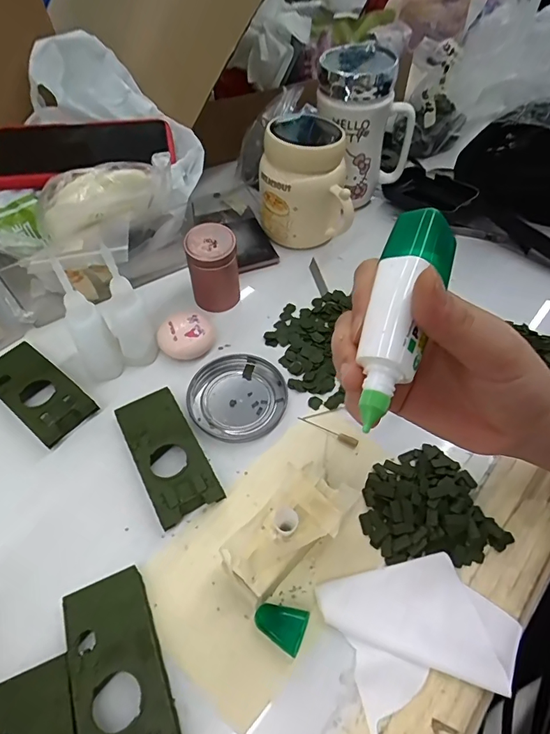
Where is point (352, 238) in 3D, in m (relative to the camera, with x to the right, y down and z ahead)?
(0.086, -0.142, 0.483)

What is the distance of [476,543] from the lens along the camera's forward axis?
288 mm

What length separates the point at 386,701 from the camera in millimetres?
244

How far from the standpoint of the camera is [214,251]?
0.370 m

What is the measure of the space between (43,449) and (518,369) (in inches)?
12.49

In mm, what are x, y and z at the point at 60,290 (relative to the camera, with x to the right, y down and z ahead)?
(-202, -72, 412)

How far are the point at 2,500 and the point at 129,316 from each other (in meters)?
0.160

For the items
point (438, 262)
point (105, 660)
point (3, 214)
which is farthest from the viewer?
point (3, 214)

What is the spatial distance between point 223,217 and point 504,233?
12.07 inches

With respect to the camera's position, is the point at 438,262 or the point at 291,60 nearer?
the point at 438,262

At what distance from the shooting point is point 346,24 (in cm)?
54.9

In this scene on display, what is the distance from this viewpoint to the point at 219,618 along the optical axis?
0.269 meters

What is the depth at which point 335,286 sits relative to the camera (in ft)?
1.439

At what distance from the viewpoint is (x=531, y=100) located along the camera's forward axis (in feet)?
1.387

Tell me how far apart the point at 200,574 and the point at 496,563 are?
0.195 meters

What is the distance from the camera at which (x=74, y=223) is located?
0.354 metres

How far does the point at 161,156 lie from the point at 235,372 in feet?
0.612

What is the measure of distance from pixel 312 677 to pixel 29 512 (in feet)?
0.709

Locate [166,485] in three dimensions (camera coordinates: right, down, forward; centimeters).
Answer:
(-7.4, 8.1, 29.8)

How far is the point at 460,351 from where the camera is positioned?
7.22 inches

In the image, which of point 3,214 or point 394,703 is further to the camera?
point 3,214

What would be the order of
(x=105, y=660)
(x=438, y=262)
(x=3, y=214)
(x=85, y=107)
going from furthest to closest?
(x=85, y=107)
(x=3, y=214)
(x=105, y=660)
(x=438, y=262)
